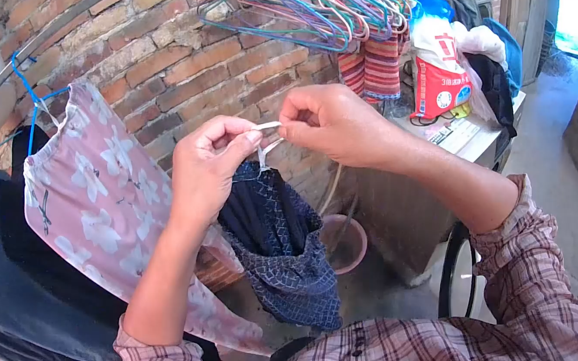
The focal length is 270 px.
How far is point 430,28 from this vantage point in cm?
64.4

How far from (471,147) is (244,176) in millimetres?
729

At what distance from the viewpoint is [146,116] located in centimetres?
71.3

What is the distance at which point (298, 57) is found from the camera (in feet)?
2.874

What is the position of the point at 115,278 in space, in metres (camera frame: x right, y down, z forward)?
(-0.310, 0.183, 0.382)

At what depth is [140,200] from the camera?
59.0 centimetres

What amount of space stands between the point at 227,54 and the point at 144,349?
2.523ft

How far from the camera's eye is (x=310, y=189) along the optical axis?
54.00 inches

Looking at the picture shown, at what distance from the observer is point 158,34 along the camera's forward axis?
1.945 ft

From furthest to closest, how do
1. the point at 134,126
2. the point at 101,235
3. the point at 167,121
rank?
the point at 167,121 > the point at 134,126 > the point at 101,235

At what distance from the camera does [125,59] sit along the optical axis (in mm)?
579

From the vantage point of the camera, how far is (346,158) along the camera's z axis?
22.5 centimetres

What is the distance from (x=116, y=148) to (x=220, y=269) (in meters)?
0.980

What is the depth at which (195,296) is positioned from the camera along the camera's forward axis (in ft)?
2.193

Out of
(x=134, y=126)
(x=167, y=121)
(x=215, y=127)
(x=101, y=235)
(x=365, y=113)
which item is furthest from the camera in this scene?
(x=167, y=121)

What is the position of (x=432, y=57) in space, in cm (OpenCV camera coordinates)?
(43.9, -36.9, 66.7)

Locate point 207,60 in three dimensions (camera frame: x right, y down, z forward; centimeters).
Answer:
(-24.9, -35.4, 71.6)

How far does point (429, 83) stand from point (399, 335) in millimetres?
741

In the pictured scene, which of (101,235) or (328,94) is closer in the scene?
(328,94)

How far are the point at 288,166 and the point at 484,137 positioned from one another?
806 mm

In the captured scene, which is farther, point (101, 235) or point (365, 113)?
point (101, 235)

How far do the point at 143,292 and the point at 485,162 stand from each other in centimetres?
92.7

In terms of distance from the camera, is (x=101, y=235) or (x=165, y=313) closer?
(x=165, y=313)
